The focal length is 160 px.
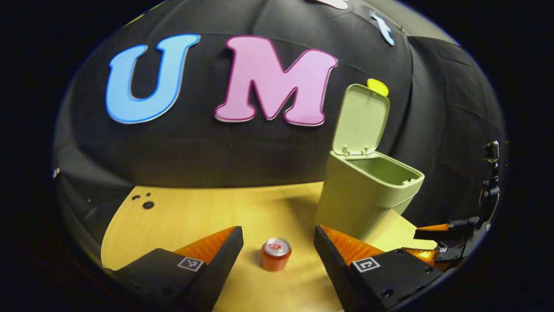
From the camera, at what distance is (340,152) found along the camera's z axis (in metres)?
0.347

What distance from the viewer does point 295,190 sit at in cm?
65.8

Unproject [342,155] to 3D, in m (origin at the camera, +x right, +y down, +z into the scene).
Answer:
(0.157, -0.003, 0.346)

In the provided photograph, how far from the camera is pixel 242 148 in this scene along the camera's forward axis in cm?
50.1

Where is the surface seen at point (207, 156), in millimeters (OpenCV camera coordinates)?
(-235, 1, 480)

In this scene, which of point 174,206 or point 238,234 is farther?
point 174,206

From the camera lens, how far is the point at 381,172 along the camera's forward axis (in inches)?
14.84

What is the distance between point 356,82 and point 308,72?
0.673ft

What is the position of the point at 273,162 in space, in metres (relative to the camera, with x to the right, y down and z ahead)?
(-0.013, 0.029, 0.565)

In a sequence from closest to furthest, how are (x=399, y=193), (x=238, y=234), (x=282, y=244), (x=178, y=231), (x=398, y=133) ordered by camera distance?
(x=238, y=234) < (x=399, y=193) < (x=282, y=244) < (x=178, y=231) < (x=398, y=133)

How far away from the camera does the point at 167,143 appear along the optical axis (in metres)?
0.404

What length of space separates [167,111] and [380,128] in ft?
2.041

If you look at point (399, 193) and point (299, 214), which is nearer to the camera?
point (399, 193)

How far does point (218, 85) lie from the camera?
369 mm

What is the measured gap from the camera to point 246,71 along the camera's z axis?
36.8 cm

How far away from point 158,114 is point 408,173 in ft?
2.364

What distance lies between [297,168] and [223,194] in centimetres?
31.9

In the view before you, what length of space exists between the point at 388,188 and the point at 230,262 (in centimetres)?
22.7

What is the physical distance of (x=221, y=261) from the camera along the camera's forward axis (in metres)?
0.081

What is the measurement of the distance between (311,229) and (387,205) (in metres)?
0.310

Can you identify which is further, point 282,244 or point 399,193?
point 282,244

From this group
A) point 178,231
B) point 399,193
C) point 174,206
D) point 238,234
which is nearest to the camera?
point 238,234
